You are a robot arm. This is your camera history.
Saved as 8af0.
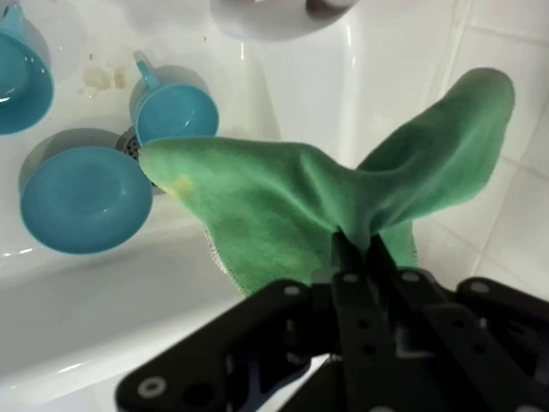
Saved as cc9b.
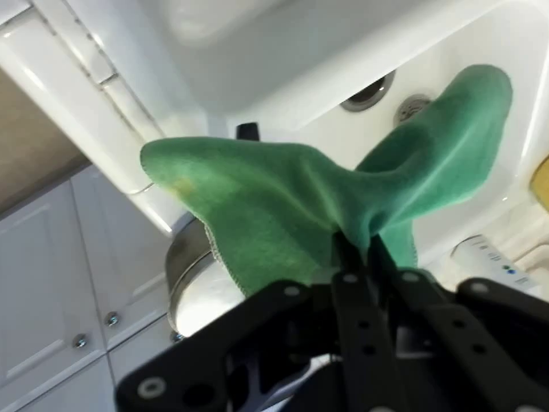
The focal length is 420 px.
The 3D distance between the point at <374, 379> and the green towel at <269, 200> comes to eleven centimetres.
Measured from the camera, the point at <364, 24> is forty-five centimetres away.
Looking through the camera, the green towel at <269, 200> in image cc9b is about eighteen centimetres away.
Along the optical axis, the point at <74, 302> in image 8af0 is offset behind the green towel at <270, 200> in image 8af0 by thirty-four centimetres.
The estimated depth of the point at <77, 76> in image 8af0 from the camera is forty-six centimetres.
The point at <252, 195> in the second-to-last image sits seventeen centimetres from the camera.
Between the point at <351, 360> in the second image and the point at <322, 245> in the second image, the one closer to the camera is the point at <351, 360> in the second image.
